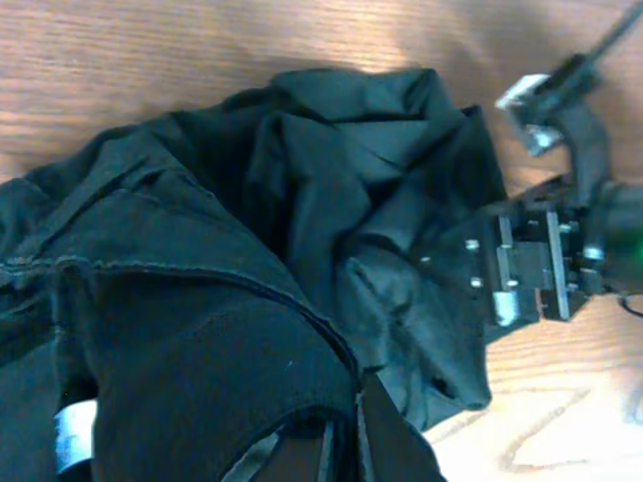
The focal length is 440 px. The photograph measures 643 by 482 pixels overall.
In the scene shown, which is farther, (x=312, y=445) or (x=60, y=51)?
(x=60, y=51)

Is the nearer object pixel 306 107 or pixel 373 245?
pixel 373 245

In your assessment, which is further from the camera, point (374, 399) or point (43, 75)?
point (43, 75)

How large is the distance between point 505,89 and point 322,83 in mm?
181

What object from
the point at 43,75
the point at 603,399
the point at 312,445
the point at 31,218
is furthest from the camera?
the point at 603,399

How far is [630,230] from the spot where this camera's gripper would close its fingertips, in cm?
18.8

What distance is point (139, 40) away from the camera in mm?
313

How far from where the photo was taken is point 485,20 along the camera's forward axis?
0.39 metres

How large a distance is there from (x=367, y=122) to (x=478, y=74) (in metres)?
0.14

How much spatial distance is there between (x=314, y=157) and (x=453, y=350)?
15.7 cm

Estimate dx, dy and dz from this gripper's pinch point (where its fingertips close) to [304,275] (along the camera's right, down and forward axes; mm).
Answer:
(-13, -12, 181)

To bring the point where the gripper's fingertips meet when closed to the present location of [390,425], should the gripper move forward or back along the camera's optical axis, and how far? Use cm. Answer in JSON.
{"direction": "back", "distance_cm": 2.7}

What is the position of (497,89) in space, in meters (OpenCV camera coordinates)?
(0.160, -0.138, 0.387)

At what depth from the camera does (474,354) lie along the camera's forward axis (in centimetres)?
28.9

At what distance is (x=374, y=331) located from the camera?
10.80 inches

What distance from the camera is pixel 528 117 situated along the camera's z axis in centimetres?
23.3

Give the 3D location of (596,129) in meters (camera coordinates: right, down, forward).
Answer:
(0.149, -0.060, 0.228)

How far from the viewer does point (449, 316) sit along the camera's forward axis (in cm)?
27.9

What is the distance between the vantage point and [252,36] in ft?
1.10

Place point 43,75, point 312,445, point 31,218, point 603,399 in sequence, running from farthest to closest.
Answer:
point 603,399 → point 43,75 → point 31,218 → point 312,445

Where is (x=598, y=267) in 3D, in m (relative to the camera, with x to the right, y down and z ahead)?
(0.143, 0.013, 0.218)

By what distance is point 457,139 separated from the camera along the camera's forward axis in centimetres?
33.5

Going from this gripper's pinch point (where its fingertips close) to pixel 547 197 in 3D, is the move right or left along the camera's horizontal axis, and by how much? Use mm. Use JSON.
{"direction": "right", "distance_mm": 119}

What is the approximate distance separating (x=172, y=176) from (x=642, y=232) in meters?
0.25

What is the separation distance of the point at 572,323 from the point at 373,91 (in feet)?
0.90

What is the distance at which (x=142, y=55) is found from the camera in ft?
1.02

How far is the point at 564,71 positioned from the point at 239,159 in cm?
20.6
